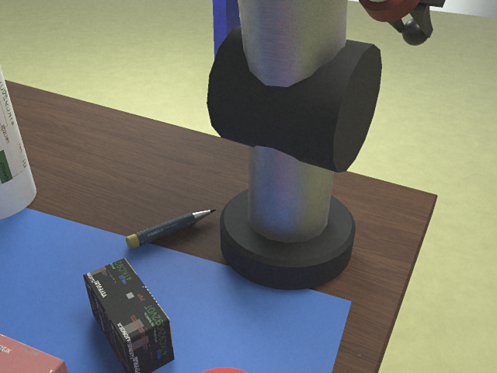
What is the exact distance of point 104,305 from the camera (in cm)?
33.9

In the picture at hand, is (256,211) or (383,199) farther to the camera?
(383,199)

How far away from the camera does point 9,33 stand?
3520mm

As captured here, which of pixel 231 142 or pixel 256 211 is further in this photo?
pixel 231 142

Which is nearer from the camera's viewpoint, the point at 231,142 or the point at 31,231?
the point at 31,231

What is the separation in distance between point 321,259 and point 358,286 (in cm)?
5.0

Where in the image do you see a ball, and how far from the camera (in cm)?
[413, 33], 67.8 cm

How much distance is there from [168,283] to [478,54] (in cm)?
340.4

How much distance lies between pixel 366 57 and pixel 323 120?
0.057 metres

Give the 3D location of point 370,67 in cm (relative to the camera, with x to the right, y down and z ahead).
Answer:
(9.1, -8.9, 34.8)

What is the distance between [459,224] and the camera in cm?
163.9

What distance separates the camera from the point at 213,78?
1.171 ft

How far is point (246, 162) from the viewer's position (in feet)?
1.969

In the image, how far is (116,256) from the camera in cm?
45.0

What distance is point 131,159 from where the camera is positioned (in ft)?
1.980

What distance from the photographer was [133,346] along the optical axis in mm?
320

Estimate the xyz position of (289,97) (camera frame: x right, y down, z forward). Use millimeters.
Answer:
(29, -63, 329)

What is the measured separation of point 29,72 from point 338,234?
9.459 ft
